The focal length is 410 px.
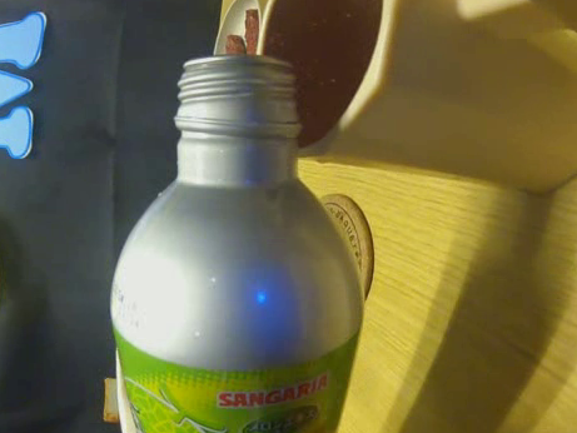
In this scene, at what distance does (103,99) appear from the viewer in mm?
635

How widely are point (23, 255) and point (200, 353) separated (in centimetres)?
71.2

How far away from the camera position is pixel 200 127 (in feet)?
0.267

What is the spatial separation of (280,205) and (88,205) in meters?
0.664

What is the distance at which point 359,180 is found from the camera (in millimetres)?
247

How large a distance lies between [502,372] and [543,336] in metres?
0.027

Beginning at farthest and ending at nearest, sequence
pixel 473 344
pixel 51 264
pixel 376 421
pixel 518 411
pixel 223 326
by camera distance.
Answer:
1. pixel 51 264
2. pixel 376 421
3. pixel 473 344
4. pixel 518 411
5. pixel 223 326

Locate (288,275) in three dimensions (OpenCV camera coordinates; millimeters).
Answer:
(0, 13, 78)

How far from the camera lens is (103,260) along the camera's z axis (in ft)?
2.214

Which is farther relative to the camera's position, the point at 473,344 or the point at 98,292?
the point at 98,292

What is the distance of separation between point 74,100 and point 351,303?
27.57 inches

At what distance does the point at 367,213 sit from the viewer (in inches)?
9.39

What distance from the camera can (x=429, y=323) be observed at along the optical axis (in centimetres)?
18.6

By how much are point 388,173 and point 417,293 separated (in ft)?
0.248

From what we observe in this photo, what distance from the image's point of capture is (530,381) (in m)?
0.130

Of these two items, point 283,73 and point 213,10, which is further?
point 213,10

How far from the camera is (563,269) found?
0.126 meters

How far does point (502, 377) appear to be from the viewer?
14.2cm

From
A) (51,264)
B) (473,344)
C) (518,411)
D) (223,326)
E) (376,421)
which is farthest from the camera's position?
(51,264)

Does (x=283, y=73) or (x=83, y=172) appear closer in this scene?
(x=283, y=73)

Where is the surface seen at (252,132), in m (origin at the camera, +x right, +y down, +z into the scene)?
(-0.007, -0.020, 0.081)

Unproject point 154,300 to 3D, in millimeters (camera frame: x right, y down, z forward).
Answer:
(-26, 19, 76)
